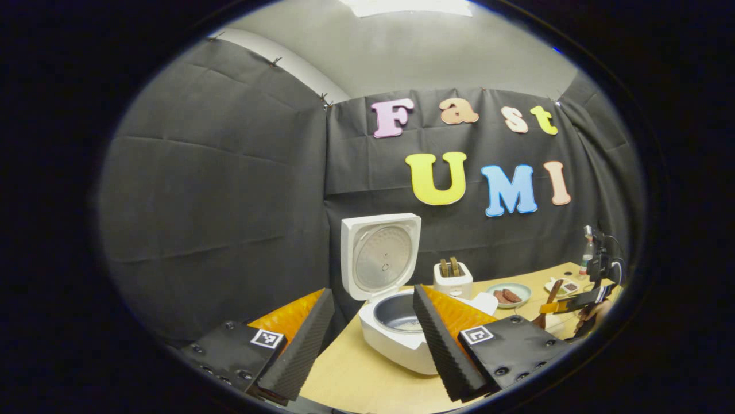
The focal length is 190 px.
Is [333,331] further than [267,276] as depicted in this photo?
Yes

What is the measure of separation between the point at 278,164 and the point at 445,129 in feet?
3.343

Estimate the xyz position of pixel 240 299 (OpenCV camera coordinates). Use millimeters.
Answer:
(-535, 426, 535)

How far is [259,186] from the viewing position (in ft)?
2.420

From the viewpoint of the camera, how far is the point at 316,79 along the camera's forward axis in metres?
1.986

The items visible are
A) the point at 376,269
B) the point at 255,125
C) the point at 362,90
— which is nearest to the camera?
the point at 376,269

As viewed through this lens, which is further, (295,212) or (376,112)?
(376,112)

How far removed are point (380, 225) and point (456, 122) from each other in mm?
1002

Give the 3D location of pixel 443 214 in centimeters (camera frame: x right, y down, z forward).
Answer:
(42.3, 3.2, 97.4)

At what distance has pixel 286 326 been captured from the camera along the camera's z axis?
80 mm

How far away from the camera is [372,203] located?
3.618ft

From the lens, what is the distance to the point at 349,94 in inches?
104.92

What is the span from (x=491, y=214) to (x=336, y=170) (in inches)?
40.74

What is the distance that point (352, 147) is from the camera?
1191 millimetres

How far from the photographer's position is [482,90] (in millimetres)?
885

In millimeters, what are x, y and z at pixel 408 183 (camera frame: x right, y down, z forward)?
(234, -173, 1045)

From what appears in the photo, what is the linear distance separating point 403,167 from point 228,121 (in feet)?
3.246

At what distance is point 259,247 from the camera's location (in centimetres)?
69.9

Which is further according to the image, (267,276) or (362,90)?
(362,90)

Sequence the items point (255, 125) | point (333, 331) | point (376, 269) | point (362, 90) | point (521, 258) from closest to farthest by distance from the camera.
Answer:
point (376, 269) → point (255, 125) → point (521, 258) → point (333, 331) → point (362, 90)

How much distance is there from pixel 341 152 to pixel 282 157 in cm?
45.6

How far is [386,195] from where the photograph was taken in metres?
1.081

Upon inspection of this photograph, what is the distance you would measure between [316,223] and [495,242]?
1.094 meters
